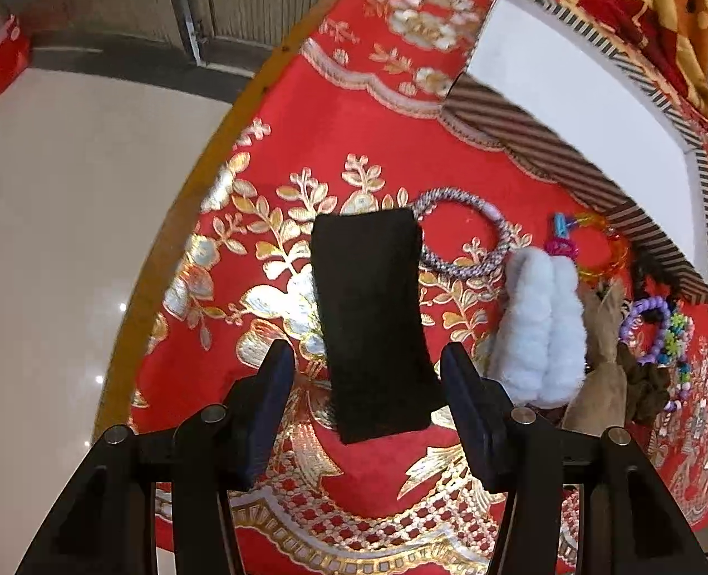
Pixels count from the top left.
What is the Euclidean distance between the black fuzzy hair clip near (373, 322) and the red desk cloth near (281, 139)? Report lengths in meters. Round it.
~0.11 meters.
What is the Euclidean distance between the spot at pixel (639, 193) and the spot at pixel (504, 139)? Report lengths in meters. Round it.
~0.16 meters.
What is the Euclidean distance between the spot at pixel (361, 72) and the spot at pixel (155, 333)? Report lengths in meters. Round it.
~0.20 meters.
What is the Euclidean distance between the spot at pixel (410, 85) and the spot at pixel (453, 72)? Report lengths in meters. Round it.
~0.04 meters.
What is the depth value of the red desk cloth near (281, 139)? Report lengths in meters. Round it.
~0.17 meters.
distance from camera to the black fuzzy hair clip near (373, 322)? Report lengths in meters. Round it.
~0.15 meters.
